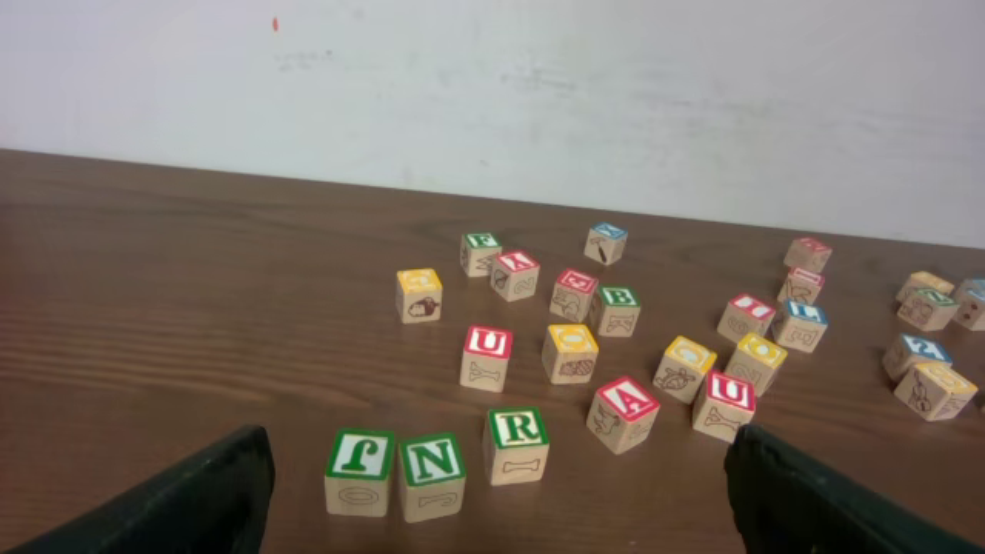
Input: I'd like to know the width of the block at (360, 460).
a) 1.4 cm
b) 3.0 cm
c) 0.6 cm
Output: b
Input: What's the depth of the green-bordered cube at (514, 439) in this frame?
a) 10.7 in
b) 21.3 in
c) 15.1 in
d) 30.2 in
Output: a
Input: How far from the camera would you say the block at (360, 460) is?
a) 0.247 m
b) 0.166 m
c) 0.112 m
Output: a
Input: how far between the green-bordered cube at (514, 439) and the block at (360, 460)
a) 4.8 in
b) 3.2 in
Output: b
